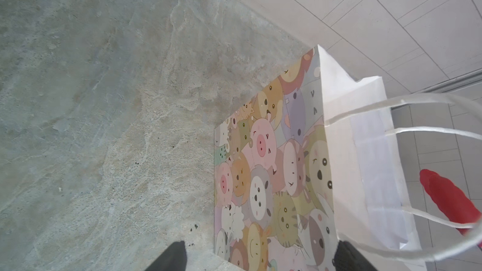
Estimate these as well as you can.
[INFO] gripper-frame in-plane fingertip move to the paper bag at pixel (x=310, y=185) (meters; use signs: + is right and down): 0.045, 0.030
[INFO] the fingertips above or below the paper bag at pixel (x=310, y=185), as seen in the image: below
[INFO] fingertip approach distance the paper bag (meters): 0.079
